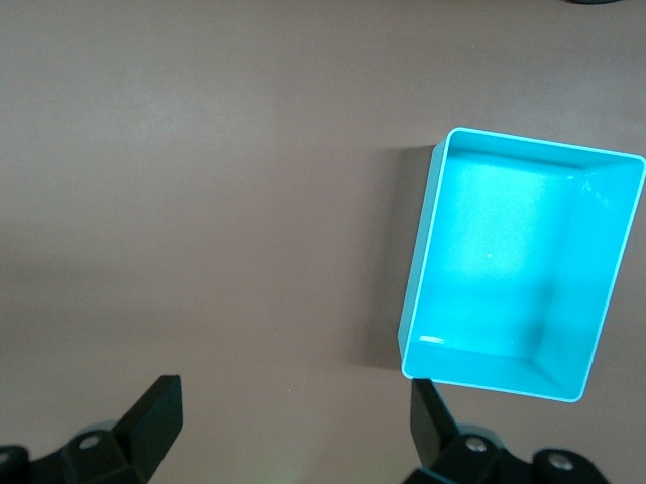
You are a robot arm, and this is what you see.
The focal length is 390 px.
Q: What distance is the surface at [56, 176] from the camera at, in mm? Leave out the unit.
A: 575
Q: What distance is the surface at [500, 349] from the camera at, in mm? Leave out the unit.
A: 598
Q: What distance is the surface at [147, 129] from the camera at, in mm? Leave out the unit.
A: 561
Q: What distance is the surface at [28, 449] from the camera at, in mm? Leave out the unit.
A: 645
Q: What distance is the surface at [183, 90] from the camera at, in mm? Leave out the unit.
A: 552
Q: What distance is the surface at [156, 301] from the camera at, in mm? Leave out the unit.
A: 602
